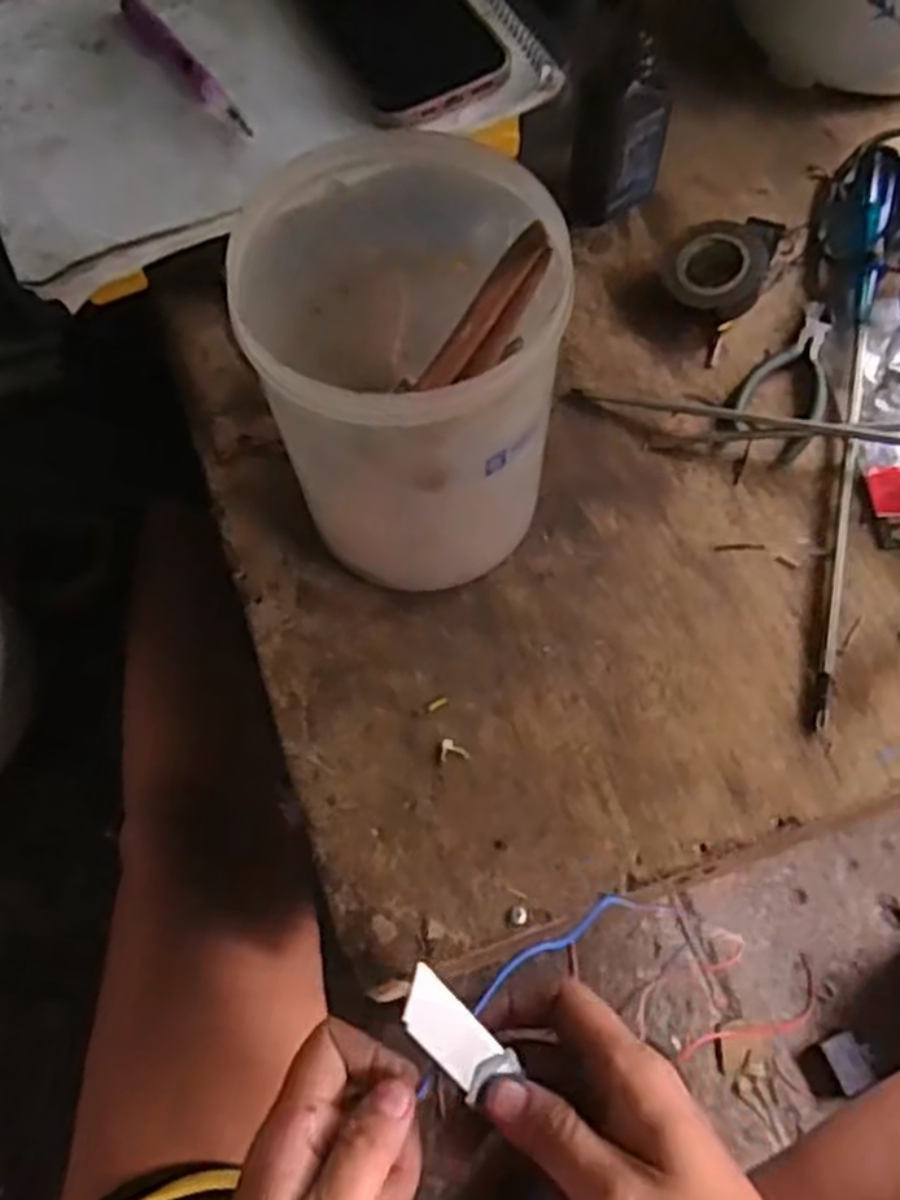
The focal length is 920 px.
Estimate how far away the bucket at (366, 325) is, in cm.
43.8
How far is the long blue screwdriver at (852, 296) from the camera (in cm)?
52.4
